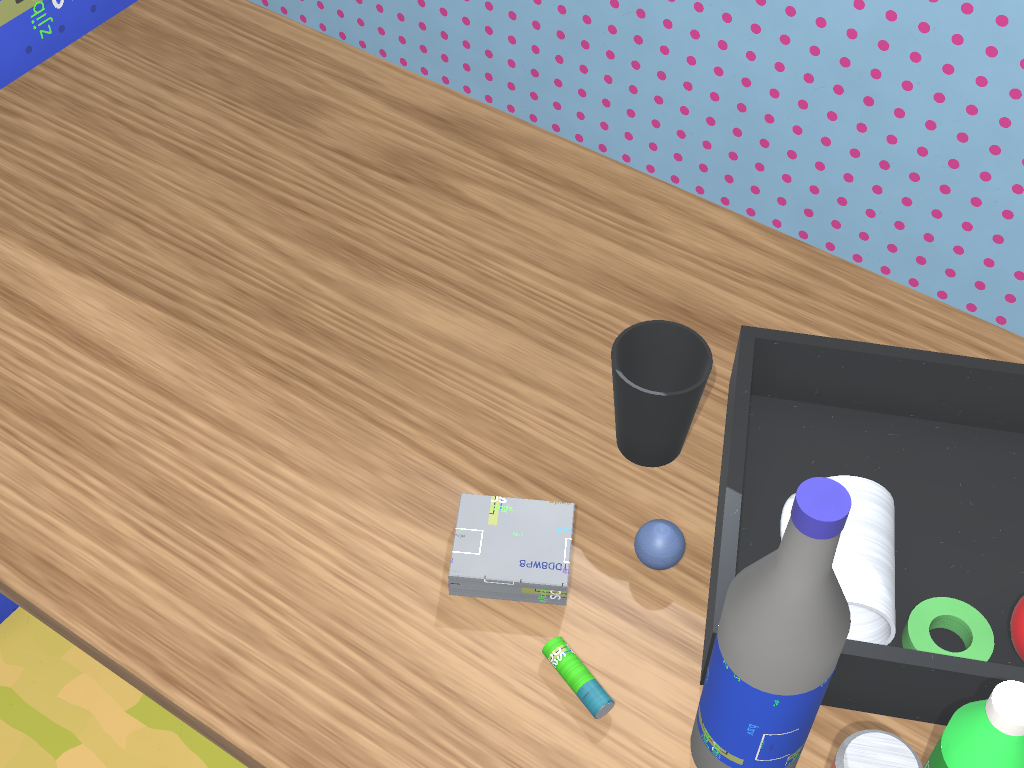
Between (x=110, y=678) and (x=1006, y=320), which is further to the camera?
(x=110, y=678)

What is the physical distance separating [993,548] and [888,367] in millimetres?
168

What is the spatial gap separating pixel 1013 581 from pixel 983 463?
0.116 meters

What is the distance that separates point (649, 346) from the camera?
3.604 ft

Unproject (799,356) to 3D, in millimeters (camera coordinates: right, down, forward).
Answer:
(241, -23, 1124)

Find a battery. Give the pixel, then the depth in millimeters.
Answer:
(578,677), 970 millimeters

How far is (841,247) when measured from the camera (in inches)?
54.84

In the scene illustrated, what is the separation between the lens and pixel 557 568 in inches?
40.11

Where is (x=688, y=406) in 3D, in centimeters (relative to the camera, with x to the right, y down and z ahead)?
(13.9, 1.8, 105.5)

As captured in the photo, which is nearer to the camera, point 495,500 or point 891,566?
point 891,566

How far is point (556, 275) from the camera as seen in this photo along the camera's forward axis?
1.268 m

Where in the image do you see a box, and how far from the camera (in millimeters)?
[511, 549], 1029 millimeters

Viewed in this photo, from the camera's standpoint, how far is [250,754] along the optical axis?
0.948 m

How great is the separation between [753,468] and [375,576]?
12.85 inches

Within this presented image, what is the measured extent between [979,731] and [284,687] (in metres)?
0.482

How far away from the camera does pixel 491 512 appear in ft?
3.451

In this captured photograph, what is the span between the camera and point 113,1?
152.6 centimetres

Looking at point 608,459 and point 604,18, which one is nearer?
point 608,459

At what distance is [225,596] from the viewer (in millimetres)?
1032
